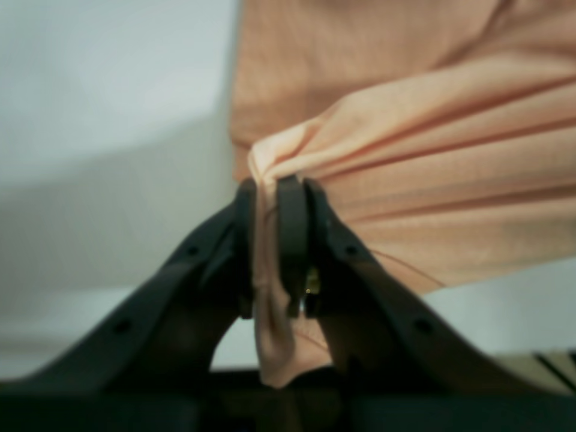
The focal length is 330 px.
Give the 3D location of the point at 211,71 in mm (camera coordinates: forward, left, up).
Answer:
(177, 42, 79)

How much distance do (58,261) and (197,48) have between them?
6.59 inches

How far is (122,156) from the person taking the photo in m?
0.193

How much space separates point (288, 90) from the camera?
0.163 m

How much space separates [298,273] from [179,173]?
0.125 m

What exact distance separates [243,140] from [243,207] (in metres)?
0.090

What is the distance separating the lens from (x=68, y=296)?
8.72 inches

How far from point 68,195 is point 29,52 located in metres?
0.086

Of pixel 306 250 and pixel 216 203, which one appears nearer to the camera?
pixel 306 250

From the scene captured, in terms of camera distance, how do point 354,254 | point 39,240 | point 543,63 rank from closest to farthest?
point 354,254
point 543,63
point 39,240

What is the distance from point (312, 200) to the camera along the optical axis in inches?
4.07

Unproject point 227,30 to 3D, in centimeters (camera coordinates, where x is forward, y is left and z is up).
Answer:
(17.1, 3.2, 9.8)

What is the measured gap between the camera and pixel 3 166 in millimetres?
204

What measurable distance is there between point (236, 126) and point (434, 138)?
100mm

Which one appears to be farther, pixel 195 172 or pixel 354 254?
pixel 195 172

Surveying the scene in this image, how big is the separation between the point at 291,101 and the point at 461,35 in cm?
8.4

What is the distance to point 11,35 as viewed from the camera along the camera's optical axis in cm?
18.4

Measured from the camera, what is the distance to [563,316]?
0.655ft

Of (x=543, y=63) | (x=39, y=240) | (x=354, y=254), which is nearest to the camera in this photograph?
(x=354, y=254)

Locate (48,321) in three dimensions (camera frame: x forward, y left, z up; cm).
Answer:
(22.9, 17.4, -7.7)

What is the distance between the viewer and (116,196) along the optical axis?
200 millimetres

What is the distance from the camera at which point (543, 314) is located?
200mm

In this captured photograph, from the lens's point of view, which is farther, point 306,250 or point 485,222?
point 485,222
